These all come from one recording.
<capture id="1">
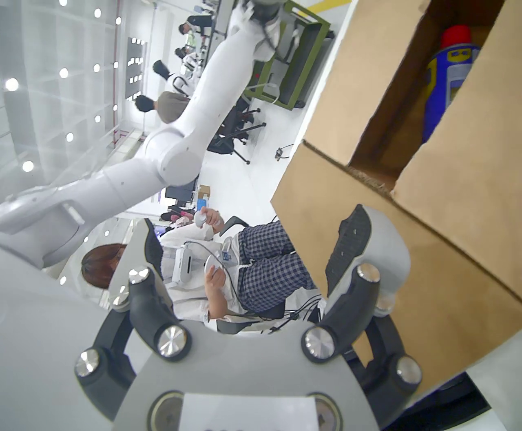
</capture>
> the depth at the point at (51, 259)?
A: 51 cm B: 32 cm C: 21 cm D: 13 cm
B
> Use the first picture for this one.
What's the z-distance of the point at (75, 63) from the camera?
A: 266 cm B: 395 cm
B
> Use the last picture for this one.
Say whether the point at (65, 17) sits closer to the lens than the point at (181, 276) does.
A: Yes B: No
B
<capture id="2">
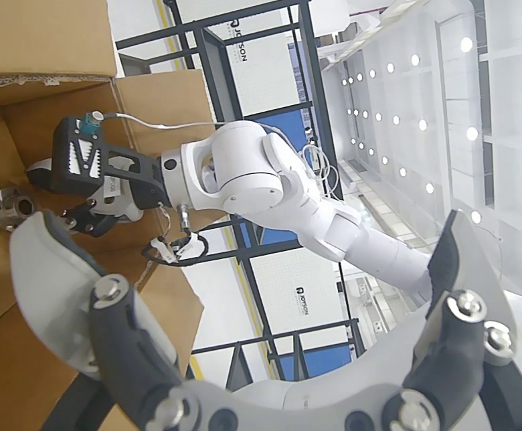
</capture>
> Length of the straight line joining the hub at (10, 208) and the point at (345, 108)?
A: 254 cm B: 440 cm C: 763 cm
C
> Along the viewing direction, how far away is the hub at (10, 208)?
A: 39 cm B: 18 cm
A
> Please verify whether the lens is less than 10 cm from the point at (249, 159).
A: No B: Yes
A
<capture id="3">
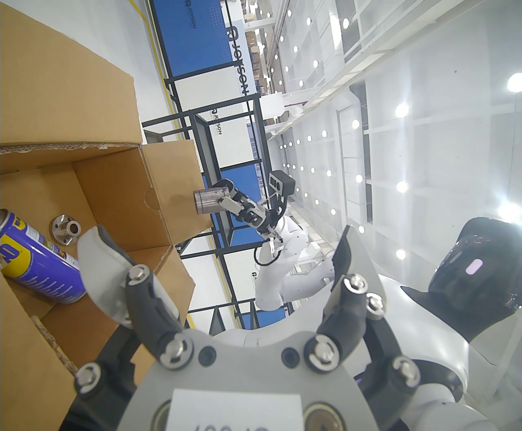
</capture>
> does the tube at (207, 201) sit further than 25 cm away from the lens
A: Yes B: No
A
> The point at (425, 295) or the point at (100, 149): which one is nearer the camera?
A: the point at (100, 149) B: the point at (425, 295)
A
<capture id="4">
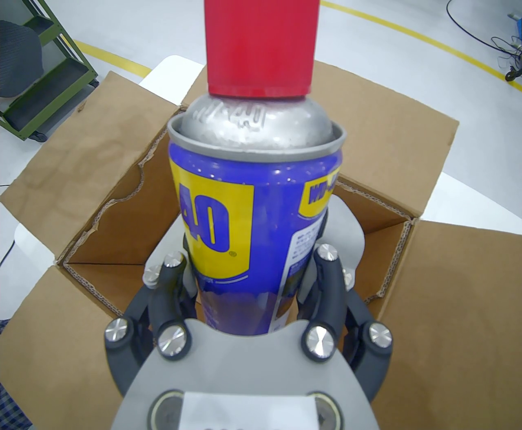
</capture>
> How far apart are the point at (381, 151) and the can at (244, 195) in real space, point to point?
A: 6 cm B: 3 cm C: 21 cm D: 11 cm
C
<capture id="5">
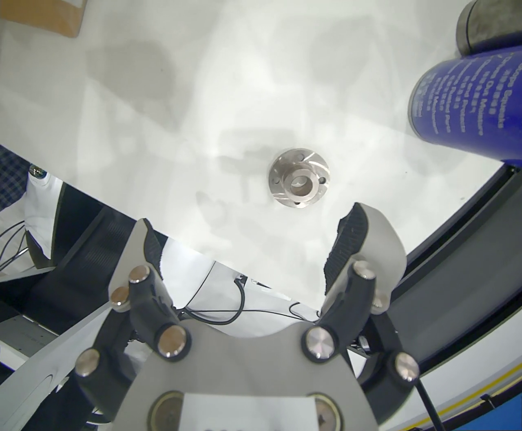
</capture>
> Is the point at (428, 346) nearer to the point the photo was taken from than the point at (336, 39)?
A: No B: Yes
A
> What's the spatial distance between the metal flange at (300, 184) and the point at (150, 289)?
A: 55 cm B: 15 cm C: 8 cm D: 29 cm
B
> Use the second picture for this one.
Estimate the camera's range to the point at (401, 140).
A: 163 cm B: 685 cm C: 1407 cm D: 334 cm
B
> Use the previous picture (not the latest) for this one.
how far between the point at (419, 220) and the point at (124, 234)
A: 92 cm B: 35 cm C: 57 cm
B
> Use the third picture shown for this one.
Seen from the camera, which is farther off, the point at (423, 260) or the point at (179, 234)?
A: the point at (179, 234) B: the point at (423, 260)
B
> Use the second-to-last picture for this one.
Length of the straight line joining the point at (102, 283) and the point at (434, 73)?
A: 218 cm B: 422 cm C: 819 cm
A
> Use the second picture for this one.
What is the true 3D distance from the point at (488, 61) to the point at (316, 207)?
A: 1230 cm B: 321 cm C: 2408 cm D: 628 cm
D
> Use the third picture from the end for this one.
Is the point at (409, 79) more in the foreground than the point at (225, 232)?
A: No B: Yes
A
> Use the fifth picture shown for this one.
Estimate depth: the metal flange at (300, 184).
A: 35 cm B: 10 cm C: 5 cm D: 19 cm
D
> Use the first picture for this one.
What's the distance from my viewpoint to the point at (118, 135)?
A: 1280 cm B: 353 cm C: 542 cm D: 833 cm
C
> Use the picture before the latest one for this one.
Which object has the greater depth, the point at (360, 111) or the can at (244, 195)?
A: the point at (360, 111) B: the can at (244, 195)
A
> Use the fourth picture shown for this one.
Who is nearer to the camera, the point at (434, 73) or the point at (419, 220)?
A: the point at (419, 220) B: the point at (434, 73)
A
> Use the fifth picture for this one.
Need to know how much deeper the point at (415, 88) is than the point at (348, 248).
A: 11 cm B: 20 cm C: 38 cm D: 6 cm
D
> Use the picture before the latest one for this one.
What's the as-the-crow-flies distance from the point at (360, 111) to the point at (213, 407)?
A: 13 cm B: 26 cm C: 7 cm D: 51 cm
B
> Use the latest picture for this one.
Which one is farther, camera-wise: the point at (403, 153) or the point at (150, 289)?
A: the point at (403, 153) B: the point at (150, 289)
A
